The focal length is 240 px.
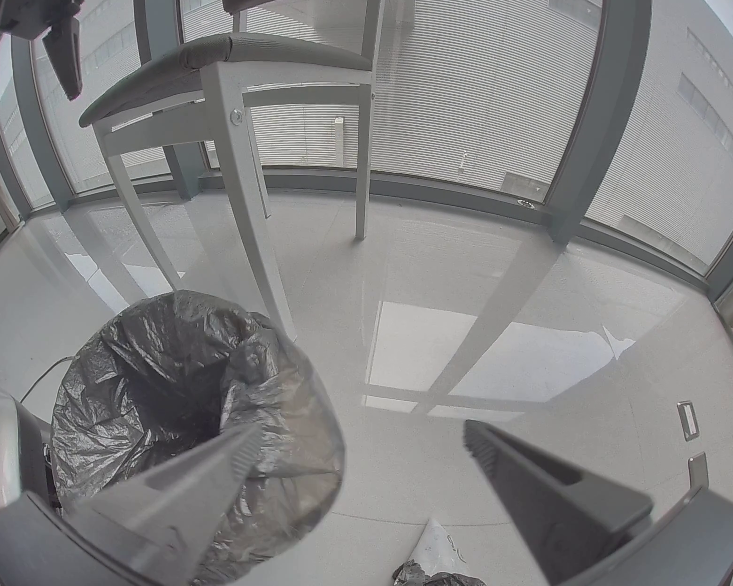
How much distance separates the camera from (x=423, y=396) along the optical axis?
1.270 ft

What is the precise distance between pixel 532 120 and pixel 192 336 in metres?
1.053

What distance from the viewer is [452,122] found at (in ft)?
2.313

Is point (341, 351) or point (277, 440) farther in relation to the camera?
point (341, 351)

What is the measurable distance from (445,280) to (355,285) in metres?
0.221

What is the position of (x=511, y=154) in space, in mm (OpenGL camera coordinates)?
(522, 501, -734)

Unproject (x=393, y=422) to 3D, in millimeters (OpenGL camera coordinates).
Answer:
(44, -206, -356)

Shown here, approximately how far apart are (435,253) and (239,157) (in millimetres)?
549

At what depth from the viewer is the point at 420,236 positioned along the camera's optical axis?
0.700 meters

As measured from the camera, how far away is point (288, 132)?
79.4 cm

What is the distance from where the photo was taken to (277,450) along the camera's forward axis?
121 millimetres

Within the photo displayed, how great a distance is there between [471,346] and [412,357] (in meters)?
0.127

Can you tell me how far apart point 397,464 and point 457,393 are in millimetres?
159

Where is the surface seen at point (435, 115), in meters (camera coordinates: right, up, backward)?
(0.235, 0.595, -0.698)

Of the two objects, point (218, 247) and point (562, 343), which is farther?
point (218, 247)

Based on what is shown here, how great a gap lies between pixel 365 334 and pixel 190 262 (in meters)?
0.530

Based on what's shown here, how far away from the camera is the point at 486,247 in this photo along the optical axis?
69.3 centimetres

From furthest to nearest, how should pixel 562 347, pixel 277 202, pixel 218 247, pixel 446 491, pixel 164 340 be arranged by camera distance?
pixel 277 202 → pixel 218 247 → pixel 562 347 → pixel 446 491 → pixel 164 340

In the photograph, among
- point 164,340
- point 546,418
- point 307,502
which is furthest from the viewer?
point 546,418

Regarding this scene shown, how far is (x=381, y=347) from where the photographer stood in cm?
44.9

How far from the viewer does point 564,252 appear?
72.5cm

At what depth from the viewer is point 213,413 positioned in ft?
0.678

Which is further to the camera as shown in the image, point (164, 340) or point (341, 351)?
point (341, 351)
